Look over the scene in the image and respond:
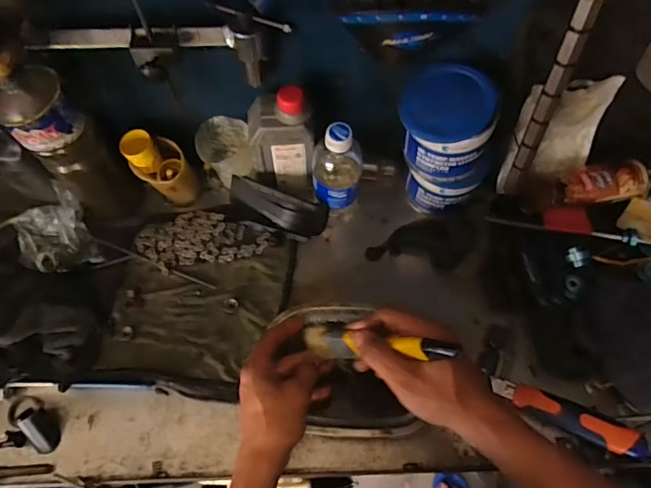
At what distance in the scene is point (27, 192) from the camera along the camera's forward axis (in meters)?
0.642

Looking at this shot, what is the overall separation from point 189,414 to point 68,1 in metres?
0.457

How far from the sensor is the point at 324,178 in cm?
67.9

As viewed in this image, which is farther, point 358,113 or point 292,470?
point 358,113

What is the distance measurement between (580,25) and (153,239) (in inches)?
21.49

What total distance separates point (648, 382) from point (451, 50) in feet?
1.337

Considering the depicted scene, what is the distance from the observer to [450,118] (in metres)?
0.535

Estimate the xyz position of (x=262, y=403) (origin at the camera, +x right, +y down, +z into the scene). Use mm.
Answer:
(-59, 149, 456)

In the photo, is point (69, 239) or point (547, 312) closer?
point (547, 312)

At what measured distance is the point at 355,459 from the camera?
555mm

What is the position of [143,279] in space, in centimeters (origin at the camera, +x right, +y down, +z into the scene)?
(-24.1, 4.7, 64.4)

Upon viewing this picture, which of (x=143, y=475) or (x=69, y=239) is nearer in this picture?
(x=143, y=475)

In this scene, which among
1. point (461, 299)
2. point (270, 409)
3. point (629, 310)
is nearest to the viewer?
point (270, 409)

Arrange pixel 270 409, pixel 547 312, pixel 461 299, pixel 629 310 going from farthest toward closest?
pixel 461 299 > pixel 547 312 > pixel 629 310 > pixel 270 409

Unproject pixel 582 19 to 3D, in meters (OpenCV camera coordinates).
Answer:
(0.229, -0.201, 0.438)

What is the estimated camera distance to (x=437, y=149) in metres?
0.546

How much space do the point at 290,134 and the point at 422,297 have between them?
273mm

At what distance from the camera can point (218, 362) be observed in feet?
1.949

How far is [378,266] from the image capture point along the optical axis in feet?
2.189

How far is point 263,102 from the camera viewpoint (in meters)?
0.578

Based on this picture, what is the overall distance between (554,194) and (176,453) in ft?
1.786

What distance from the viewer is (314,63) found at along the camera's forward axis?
0.548 metres

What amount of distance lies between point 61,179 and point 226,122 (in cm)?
21.5
